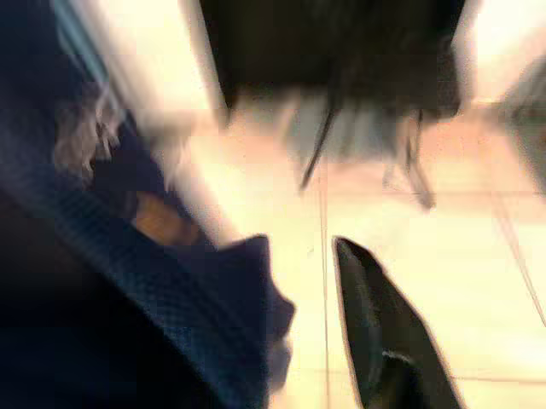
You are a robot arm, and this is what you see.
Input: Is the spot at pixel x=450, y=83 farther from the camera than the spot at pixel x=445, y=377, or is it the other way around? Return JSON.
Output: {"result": "spot at pixel x=450, y=83"}
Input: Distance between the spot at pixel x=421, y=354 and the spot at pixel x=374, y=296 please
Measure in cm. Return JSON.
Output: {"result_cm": 1.6}
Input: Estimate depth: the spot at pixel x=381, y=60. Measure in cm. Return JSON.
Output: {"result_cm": 88.5}
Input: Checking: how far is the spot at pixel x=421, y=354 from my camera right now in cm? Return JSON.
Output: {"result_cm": 6.8}
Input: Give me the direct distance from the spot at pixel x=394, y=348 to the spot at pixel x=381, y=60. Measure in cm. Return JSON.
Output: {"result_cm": 94.1}
